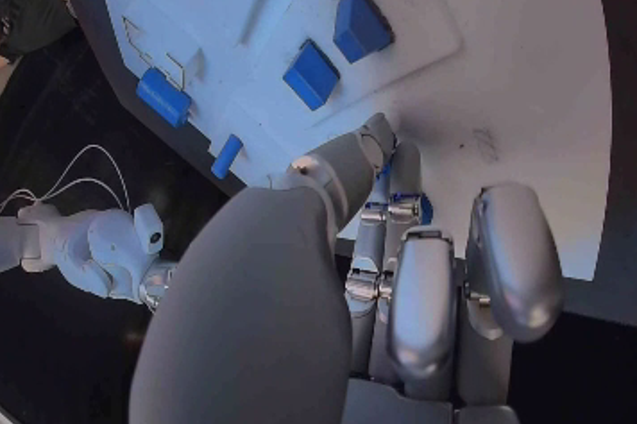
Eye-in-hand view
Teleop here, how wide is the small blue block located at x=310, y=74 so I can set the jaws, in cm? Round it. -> 2
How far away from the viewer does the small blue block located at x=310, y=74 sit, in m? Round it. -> 0.10
